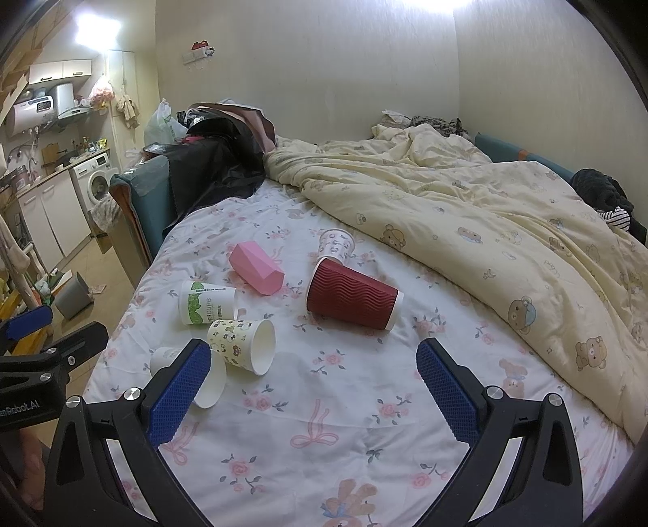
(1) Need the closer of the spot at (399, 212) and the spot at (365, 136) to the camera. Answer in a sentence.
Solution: The spot at (399, 212) and the spot at (365, 136) differ in depth, and the closer of them is the spot at (399, 212).
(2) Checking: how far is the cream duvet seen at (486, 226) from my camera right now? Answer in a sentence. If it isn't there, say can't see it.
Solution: Measured from the camera, the cream duvet seen at (486, 226) is 17.6 inches away.
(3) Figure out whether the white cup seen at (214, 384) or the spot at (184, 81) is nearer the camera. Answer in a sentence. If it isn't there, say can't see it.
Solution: Between the spot at (184, 81) and the white cup seen at (214, 384), the one more in the foreground is the white cup seen at (214, 384).
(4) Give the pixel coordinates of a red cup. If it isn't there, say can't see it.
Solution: (351, 299)
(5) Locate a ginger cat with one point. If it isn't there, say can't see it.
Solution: can't see it
